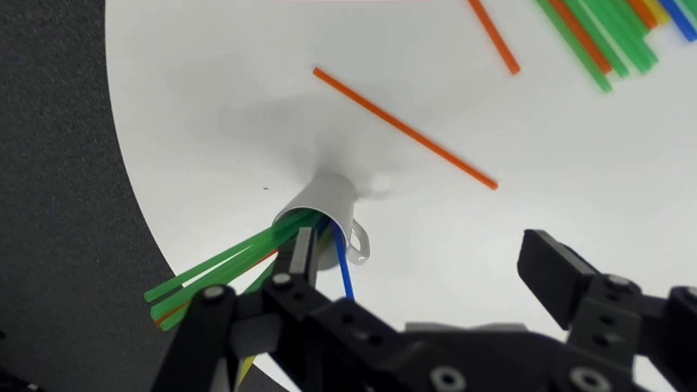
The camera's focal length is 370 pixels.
more remote of the white mug at 333,195 and the point at 244,155: The point at 244,155.
more remote of the point at 218,124 and the point at 555,21: The point at 218,124.
more remote of the point at 173,160 and the point at 646,104: The point at 173,160.
